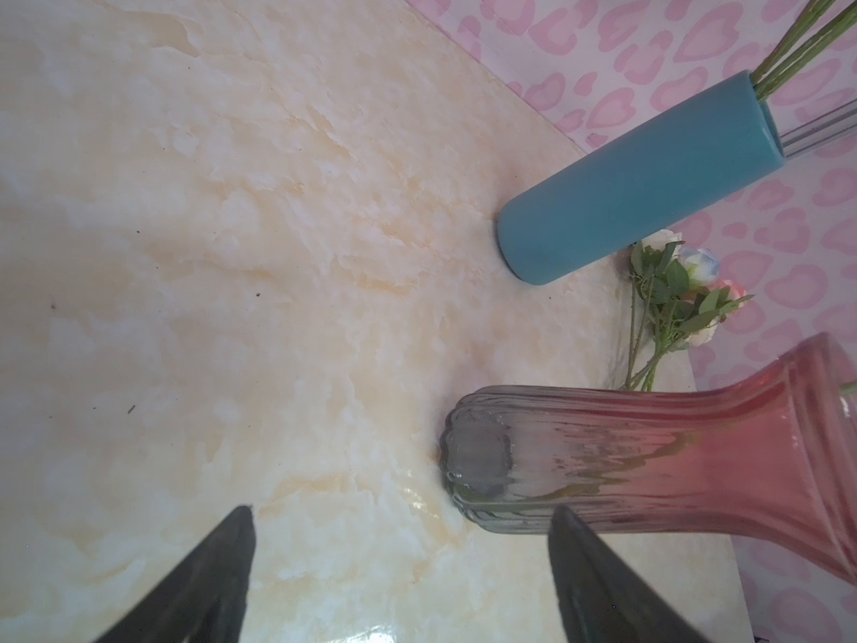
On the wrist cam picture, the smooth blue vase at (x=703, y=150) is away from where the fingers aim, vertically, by 2.9 inches up.
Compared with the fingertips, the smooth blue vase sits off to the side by 8.9 inches to the right.
